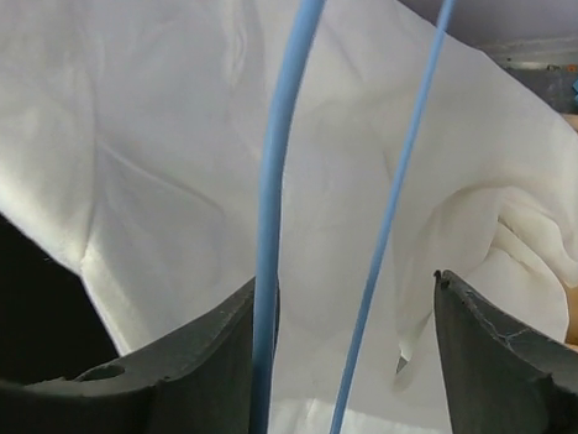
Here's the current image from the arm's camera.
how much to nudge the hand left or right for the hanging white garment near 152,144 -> Left: 3.0in.
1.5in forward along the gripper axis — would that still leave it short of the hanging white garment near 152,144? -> Yes.
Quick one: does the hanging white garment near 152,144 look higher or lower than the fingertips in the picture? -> Higher.
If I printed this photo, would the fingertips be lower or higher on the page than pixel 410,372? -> Higher.
